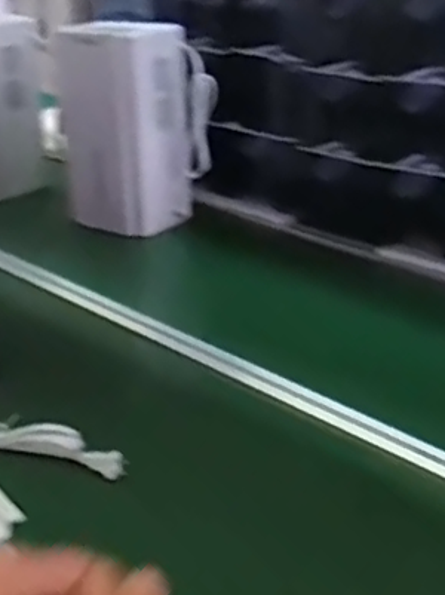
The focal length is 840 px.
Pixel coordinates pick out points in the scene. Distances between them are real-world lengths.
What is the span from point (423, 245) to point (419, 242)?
0.034 feet

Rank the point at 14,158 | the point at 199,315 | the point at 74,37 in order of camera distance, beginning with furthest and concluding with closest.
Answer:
the point at 14,158
the point at 74,37
the point at 199,315

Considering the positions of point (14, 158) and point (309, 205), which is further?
point (14, 158)

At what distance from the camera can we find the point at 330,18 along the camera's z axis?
1.575m

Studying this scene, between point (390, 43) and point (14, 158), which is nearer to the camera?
point (390, 43)

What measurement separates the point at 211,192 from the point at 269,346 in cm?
47.6

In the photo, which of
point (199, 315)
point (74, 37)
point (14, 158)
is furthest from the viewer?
point (14, 158)

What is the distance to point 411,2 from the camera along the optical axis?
4.860 feet

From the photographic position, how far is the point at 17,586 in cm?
27.7

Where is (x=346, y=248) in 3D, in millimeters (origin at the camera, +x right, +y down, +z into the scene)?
(219, -88, 1505)

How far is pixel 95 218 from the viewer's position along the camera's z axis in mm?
1686

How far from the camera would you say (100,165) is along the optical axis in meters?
1.673

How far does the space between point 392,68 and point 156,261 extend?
0.577m

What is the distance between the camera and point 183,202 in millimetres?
1691

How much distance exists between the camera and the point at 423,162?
5.084 ft

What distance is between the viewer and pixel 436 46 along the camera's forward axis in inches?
59.16

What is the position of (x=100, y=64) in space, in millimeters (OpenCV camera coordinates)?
(-241, -459, 1623)

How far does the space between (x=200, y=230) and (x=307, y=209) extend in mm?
231

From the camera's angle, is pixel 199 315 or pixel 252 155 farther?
pixel 252 155

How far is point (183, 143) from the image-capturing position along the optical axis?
163.2cm

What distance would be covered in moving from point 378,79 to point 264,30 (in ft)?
1.112

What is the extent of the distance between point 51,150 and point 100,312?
3.582 feet

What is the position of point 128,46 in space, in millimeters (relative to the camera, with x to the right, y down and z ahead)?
(-181, -481, 1584)
